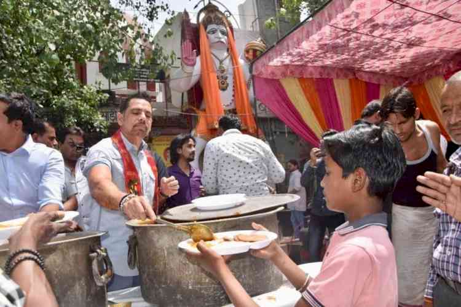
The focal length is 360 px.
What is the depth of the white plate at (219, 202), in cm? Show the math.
Opposite edges: (193, 205), (246, 199)
Actual size ≈ 25.4 cm
Size in the image = √((246 − 193)² + (205 − 199)²) = 53 px
Depth = focal length × actual size ÷ size in the image = 360 × 25.4 ÷ 53 = 172.5 cm
